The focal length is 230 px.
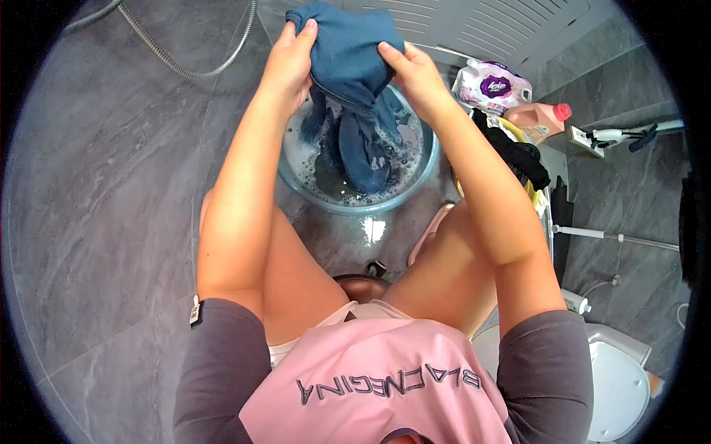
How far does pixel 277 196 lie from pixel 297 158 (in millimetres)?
166

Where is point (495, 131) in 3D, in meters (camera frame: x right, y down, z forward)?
(0.444, -0.306, 0.548)

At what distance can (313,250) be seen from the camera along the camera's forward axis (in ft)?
2.505

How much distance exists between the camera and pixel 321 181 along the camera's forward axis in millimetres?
640

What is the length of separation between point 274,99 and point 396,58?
0.148m

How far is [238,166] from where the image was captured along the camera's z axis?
214 millimetres

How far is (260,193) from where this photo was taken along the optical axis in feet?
0.772

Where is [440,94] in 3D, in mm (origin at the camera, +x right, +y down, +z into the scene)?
(109, -164, 222)

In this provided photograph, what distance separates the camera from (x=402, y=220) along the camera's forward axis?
756 mm

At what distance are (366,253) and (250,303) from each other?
1.741ft

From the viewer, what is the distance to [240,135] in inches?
8.19

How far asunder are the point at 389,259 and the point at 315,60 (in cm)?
63.8

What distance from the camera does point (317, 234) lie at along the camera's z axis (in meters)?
0.762

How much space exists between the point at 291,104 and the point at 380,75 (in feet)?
0.383

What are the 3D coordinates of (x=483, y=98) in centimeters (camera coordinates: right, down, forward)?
(50.1, -50.1, 64.4)

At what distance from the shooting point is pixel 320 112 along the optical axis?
597 mm

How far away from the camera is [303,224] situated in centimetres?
75.7

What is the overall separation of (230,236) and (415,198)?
648 mm
